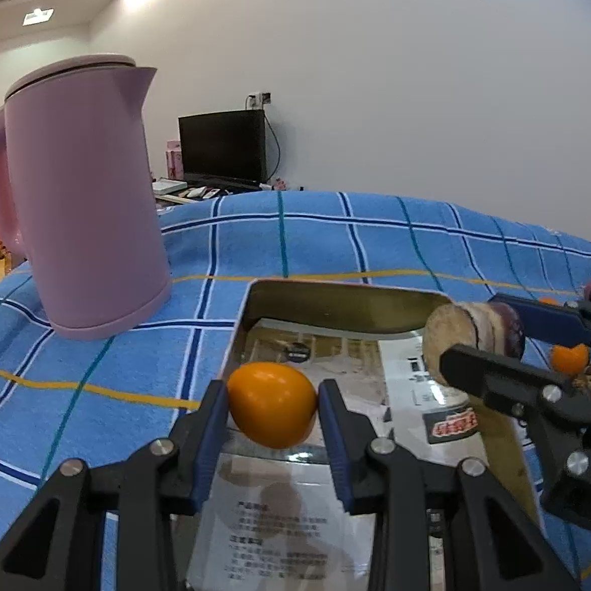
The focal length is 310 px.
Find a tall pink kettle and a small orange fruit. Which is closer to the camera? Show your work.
Tall pink kettle: pixel (67, 169), depth ≈ 16.1 cm
Small orange fruit: pixel (274, 401), depth ≈ 11.1 cm
Compare the depths: 11.1 < 16.1
Closer: small orange fruit
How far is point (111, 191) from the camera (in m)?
0.190
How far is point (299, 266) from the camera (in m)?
0.307
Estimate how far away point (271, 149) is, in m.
1.626
